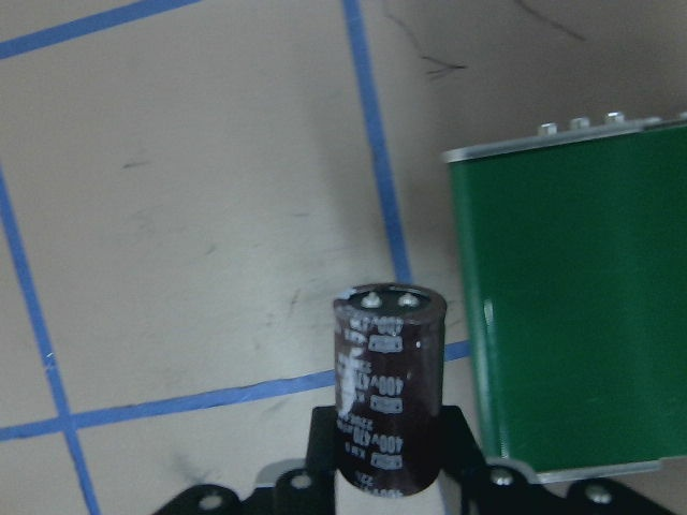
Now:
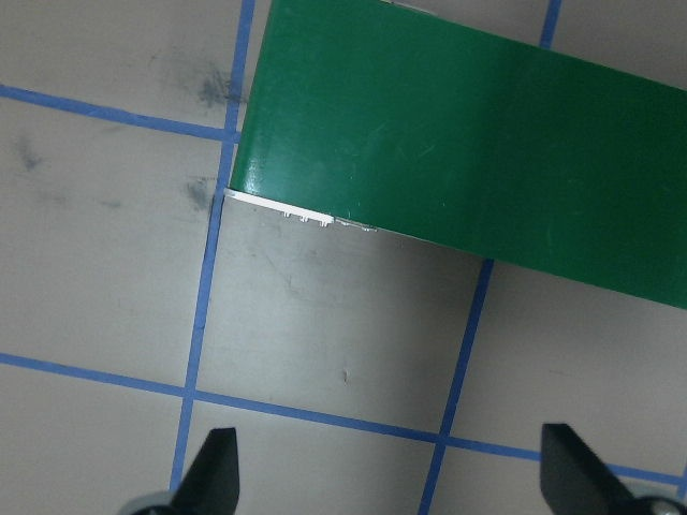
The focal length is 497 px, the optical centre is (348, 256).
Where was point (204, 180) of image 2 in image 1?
hidden
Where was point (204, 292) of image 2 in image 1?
out of view
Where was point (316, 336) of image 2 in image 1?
out of view
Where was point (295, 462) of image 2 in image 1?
out of view
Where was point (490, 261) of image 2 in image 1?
out of view
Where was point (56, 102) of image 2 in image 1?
[199, 400]
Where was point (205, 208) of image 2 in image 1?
hidden
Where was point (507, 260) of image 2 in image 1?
out of view
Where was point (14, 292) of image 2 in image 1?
out of view
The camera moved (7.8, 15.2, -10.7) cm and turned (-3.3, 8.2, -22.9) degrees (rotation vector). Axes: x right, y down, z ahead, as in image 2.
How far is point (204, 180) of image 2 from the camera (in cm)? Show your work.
Same point in image 1: hidden, so can't triangulate
Depth ≈ 42.6 cm
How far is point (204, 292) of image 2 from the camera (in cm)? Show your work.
Same point in image 1: out of view, so can't triangulate
Depth ≈ 44.3 cm
